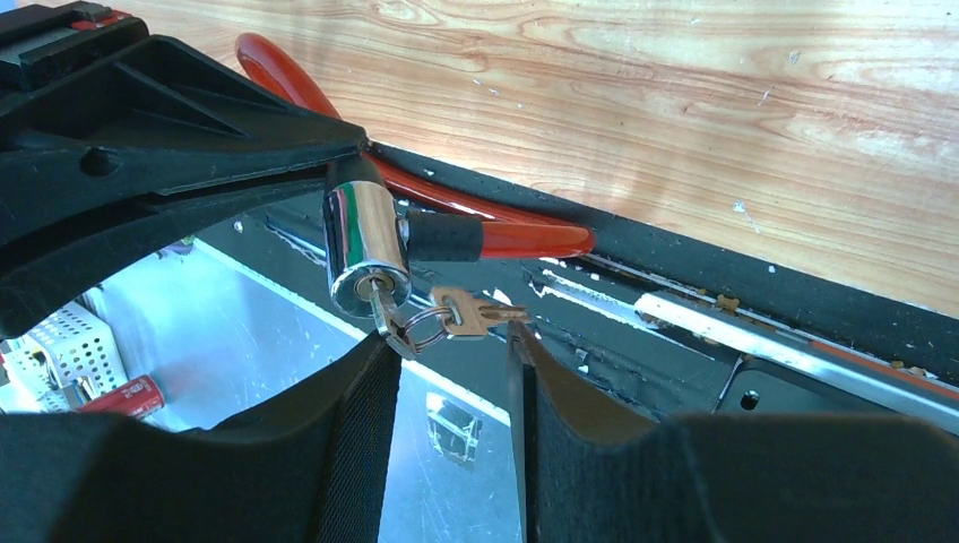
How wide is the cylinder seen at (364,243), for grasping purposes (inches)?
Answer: ~0.9 inches.
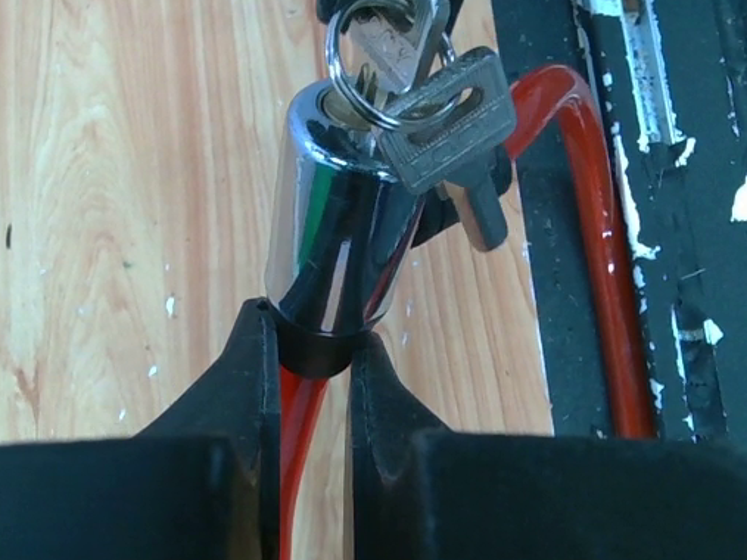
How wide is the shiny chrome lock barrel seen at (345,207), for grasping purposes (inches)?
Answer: ~1.0 inches.
